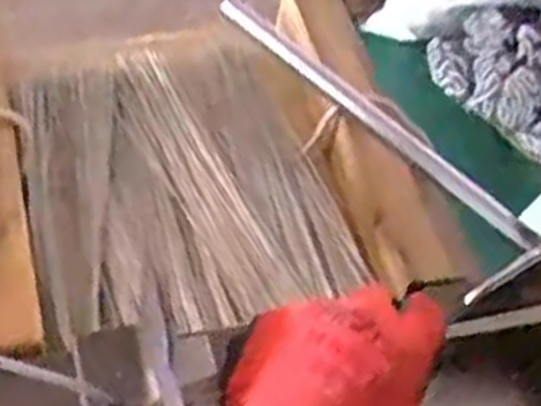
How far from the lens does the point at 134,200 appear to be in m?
0.620

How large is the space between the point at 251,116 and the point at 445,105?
1133 mm

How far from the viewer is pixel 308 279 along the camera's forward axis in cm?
59.9

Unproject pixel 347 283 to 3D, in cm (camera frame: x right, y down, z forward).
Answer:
(4.7, 5.0, 60.4)

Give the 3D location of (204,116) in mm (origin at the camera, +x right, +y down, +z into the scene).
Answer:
(-46, -60, 665)

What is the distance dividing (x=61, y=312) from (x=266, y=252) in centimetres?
13.3

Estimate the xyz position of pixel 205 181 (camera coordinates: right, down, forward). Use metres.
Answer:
(-0.042, -0.014, 0.632)

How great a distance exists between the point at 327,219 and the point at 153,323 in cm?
13.7

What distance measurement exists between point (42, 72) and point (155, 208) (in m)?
0.136

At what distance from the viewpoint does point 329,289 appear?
0.598m

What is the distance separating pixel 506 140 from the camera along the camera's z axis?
1684mm

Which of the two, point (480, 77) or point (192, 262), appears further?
point (480, 77)

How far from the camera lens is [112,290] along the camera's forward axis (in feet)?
1.902

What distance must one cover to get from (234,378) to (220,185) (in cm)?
20.6

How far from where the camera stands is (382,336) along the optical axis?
0.452 m

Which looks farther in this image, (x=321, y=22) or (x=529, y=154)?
(x=529, y=154)

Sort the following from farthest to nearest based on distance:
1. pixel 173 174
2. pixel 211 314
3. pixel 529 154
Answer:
pixel 529 154
pixel 173 174
pixel 211 314

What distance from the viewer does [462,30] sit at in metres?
1.801

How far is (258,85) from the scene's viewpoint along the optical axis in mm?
695

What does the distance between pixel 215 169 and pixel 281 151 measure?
5.3 cm

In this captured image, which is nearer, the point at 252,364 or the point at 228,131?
the point at 252,364

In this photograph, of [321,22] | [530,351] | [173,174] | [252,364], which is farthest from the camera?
[321,22]

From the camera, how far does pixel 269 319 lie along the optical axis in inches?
18.25
